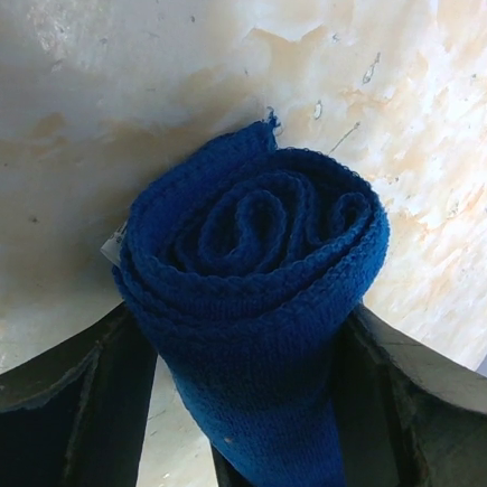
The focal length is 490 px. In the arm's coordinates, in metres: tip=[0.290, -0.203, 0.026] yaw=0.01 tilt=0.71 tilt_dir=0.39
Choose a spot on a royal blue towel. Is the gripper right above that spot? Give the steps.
Royal blue towel: pixel (255, 243)
Where the gripper would land: (203, 267)
Error right in the image ≈ -0.004 m
Error up in the image ≈ 0.029 m
Image right, in the arm's axes = (cos(yaw), sin(yaw)) = (cos(0.01), sin(0.01)) = (1.000, 0.010)
Image up, in the arm's axes = (-sin(yaw), cos(yaw)) = (-0.010, 1.000)
Move = error right × image right + error up × image up = -0.004 × (1.000, 0.010) + 0.029 × (-0.010, 1.000) = (-0.004, 0.029) m
Target = tip + move = (0.290, -0.203) + (-0.004, 0.029) = (0.286, -0.174) m
Length of the move = √((-0.004)² + 0.029²) = 0.029 m
Lined up (within 0.02 m)? 0.029 ≥ 0.02, so no
